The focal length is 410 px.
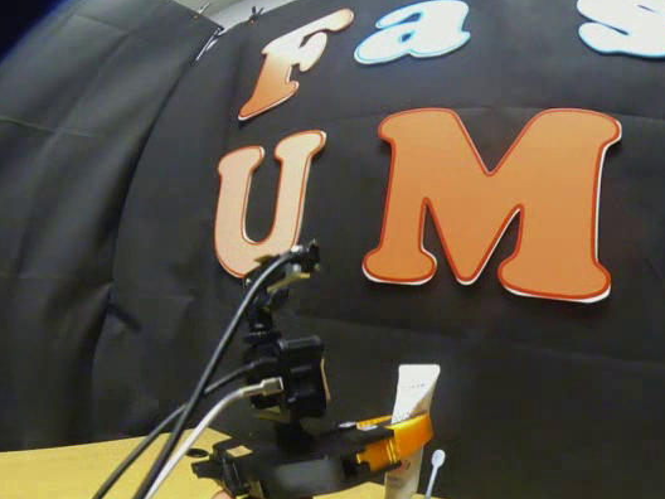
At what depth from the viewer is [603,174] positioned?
1.427 ft

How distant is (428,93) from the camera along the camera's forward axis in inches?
24.40

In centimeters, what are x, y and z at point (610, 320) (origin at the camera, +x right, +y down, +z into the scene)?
(34.1, 9.0, 40.6)

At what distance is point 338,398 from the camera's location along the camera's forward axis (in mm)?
644

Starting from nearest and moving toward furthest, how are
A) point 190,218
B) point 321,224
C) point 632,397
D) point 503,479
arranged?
point 632,397
point 503,479
point 321,224
point 190,218

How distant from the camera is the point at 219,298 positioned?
0.857 metres

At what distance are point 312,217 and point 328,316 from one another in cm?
19.2

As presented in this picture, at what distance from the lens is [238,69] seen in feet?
3.456

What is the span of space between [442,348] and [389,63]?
0.583 meters

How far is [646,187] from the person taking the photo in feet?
1.311

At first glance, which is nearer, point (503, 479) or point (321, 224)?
point (503, 479)

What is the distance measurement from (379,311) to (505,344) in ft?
0.657

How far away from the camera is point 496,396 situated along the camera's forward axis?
0.484 meters

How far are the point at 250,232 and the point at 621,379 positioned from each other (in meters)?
0.705

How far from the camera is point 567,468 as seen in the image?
1.345 ft

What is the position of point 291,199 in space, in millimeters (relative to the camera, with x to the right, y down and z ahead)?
(-78, -103, 735)

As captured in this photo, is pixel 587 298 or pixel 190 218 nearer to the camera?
pixel 587 298

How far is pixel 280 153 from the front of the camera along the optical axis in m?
0.779

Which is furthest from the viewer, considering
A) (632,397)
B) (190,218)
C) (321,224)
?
(190,218)

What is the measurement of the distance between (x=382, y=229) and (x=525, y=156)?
0.241 meters

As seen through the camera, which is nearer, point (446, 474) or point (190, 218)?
point (446, 474)

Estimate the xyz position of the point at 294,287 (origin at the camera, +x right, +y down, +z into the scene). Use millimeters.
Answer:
(-68, 73, 711)

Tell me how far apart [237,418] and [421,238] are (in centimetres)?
58.7
